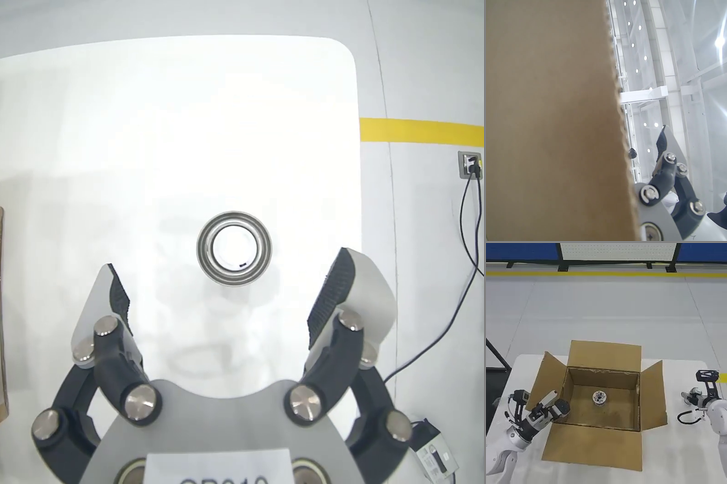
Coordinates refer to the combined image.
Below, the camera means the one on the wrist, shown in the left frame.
Query: Compare the depth of the surface at column 413, row 346 and the white table at pixel column 177, row 114; which is closer to the camera?
Result: The white table at pixel column 177, row 114.
Query: Distance from the white table at pixel column 177, row 114 to the surface at column 207, row 10? Round it. Don't use digits.
Result: One hundred one centimetres.
Query: Find which of the surface at column 162, row 171 and the surface at column 207, row 10 lies farther from the camera.
Result: The surface at column 207, row 10.
Query: 11 centimetres — is the surface at column 185, row 168 closer than that to the camera? Answer yes or no.
Result: No.
